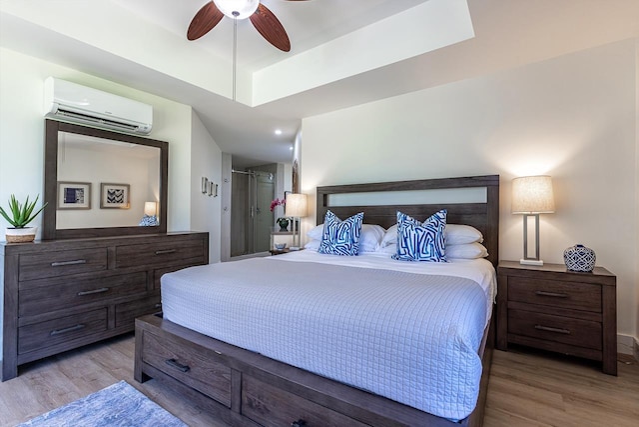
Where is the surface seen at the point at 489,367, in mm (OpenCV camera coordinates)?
(1175, 1062, 2078)

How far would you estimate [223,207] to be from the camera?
21.0 ft

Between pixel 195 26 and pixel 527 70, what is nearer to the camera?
pixel 195 26

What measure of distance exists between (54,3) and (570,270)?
163 inches

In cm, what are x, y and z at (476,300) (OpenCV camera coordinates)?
(73, 40, 140)

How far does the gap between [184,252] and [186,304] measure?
1469 mm

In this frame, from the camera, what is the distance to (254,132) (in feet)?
15.8

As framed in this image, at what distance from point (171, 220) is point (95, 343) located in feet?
4.70

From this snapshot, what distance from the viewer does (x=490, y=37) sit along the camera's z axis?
2.20 meters

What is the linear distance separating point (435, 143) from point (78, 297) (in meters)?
3.48

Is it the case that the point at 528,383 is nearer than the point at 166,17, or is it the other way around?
the point at 528,383

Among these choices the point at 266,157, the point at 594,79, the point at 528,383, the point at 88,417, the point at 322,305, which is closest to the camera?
the point at 322,305

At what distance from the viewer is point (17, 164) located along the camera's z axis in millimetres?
2396

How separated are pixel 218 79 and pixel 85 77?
3.81 ft

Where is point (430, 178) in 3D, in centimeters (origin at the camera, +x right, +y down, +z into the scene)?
(117, -37, 315)

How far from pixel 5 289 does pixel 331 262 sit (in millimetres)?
2226

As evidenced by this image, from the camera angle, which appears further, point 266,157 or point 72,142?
point 266,157

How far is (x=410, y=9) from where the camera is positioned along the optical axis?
94.7 inches

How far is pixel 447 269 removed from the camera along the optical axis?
80.4 inches

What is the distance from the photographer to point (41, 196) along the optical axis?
2.50m

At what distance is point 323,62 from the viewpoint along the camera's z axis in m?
2.95

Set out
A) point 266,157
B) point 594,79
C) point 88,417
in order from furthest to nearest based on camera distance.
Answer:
point 266,157 > point 594,79 > point 88,417

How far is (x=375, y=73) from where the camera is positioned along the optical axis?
273 cm
